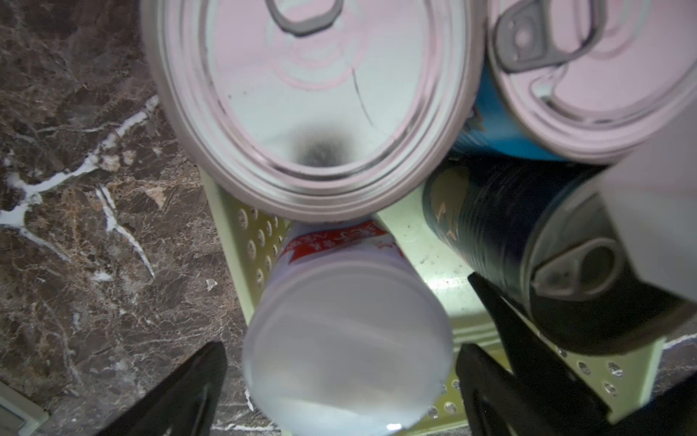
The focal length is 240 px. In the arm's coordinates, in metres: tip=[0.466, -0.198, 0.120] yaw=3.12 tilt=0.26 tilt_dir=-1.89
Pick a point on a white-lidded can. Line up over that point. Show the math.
White-lidded can: pixel (347, 351)
Spot straight below the gripper: (340, 355)
Error right in the picture ~ 0.001 m
Error up in the picture ~ 0.020 m
Picture right, in the arm's axes = (cos(yaw), sin(yaw)) = (cos(3.12), sin(3.12)) = (-1.000, 0.022)
Picture up, in the arm's axes = (-sin(yaw), cos(yaw)) = (-0.022, -1.000)
Move = error right * picture right + error up * picture up = 0.001 * (-1.000, 0.022) + 0.020 * (-0.022, -1.000) = (-0.001, -0.020) m
New position = tip + move = (0.466, -0.198) + (-0.001, -0.020) = (0.465, -0.218) m
Distance to move = sqrt((-0.001)**2 + (-0.020)**2) = 0.02002 m
Lined up before moving (within 0.02 m)? 0.02002 >= 0.02, so no
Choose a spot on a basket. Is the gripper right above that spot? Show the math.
Basket: pixel (441, 262)
Spot straight below the gripper: (340, 355)
Error right in the picture ~ 0.091 m
Error up in the picture ~ -0.008 m (measured in the arm's xy plane; from this camera angle, the point appears above the landing spot)
Picture right, in the arm's axes = (cos(yaw), sin(yaw)) = (cos(3.12), sin(3.12)) = (-1.000, 0.022)
Picture up, in the arm's axes = (-sin(yaw), cos(yaw)) = (-0.022, -1.000)
Move = error right * picture right + error up * picture up = 0.091 * (-1.000, 0.022) + (-0.008) * (-0.022, -1.000) = (-0.091, 0.010) m
New position = tip + move = (0.466, -0.198) + (-0.091, 0.010) = (0.375, -0.188) m
Distance to move = sqrt((-0.091)**2 + 0.010**2) = 0.092 m
Lined up (within 0.02 m)? 0.092 >= 0.02, so no
